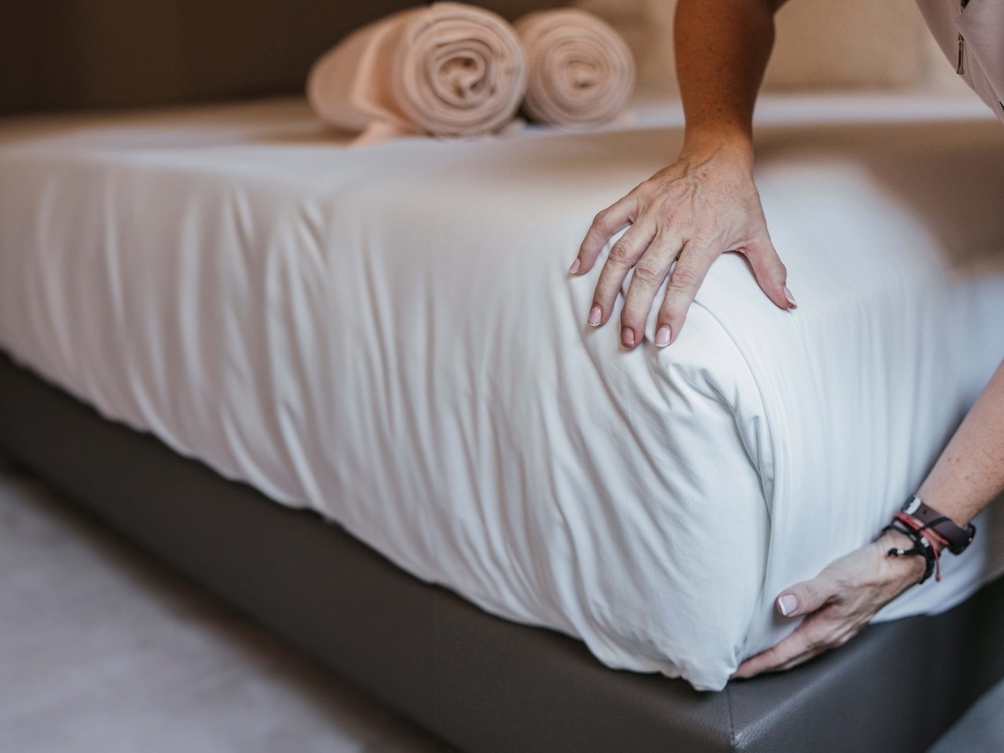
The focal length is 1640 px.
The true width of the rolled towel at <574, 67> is thirteen centimetres.
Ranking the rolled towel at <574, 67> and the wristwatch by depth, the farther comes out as the rolled towel.
